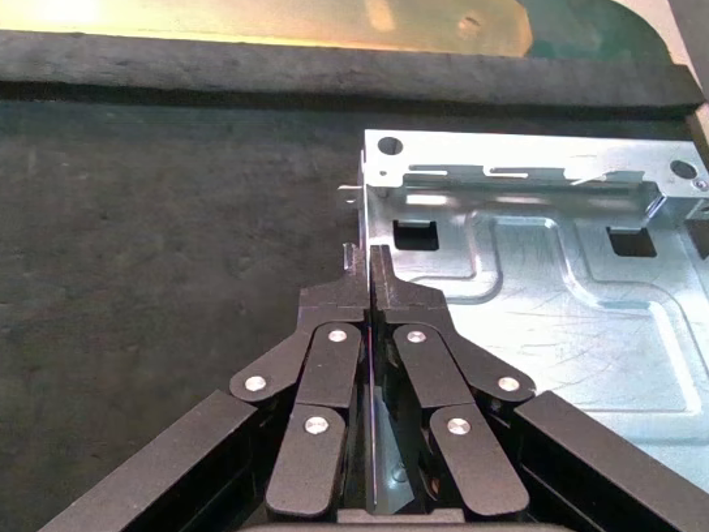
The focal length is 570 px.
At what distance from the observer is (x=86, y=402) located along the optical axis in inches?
5.68

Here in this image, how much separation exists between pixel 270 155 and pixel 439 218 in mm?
59

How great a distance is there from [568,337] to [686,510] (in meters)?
0.099

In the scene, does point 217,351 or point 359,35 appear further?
point 359,35

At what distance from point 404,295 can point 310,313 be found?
2.3 centimetres

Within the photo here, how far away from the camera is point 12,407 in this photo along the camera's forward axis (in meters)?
0.140

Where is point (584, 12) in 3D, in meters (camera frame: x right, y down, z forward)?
(0.100, -0.110, 0.248)

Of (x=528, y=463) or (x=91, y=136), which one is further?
(x=91, y=136)

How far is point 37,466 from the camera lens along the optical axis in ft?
0.447

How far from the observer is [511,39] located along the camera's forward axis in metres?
0.226

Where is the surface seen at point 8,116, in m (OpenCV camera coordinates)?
(-0.107, -0.046, 0.170)

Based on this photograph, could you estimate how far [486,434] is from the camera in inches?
3.43

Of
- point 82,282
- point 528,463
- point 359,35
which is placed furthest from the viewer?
point 359,35

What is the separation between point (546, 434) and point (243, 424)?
47 millimetres

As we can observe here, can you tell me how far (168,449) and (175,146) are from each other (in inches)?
4.69

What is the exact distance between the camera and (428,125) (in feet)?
0.671

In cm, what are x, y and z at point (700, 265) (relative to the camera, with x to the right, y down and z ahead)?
(10.9, 0.0, 18.4)

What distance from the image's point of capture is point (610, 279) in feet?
0.592

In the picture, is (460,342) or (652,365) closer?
(460,342)

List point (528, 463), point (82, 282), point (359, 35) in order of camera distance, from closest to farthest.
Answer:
1. point (528, 463)
2. point (82, 282)
3. point (359, 35)

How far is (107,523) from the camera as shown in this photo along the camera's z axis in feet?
0.228

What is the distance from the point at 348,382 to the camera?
0.099 metres

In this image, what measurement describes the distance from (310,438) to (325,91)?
0.138 m
